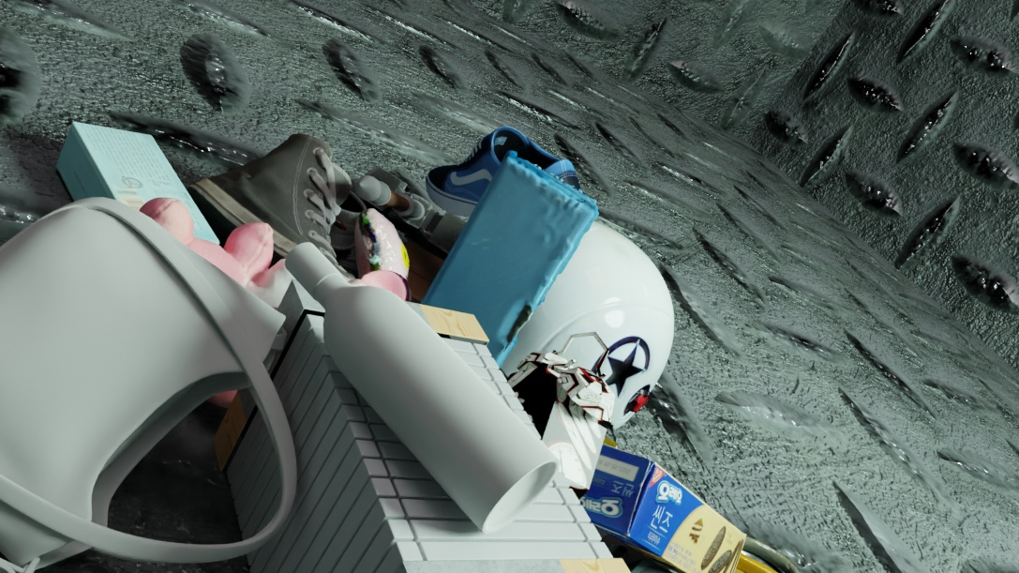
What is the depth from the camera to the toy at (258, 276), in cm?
64.0
